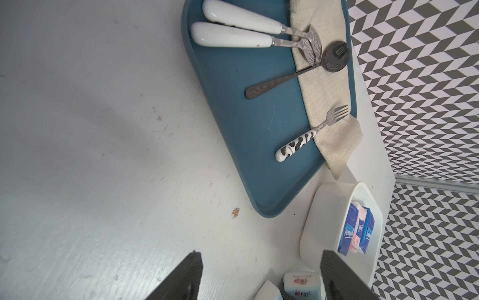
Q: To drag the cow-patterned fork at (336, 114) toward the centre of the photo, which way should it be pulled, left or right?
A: left
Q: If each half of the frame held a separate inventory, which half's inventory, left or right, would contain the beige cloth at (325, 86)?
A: right
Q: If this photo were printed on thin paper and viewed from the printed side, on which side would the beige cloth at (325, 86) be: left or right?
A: right
